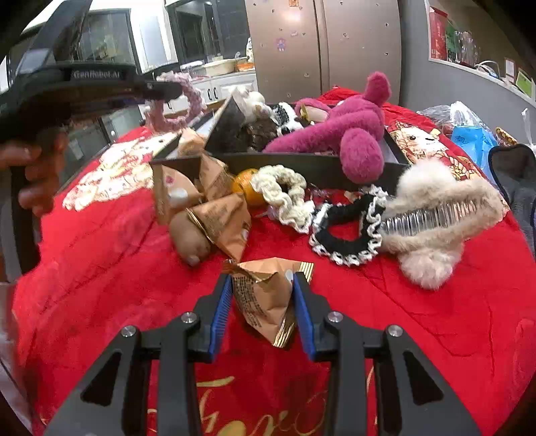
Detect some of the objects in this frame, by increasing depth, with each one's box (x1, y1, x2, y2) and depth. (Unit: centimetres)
- black white scrunchie: [309, 185, 388, 266]; 13.5 cm
- brown egg-shaped object: [169, 211, 212, 266]; 15.3 cm
- pink plush toy: [263, 72, 391, 184]; 15.5 cm
- cream scrunchie: [251, 165, 315, 233]; 15.8 cm
- orange fruit: [232, 169, 266, 208]; 19.1 cm
- black tray: [150, 153, 408, 195]; 19.4 cm
- white plush toy: [236, 86, 274, 123]; 25.0 cm

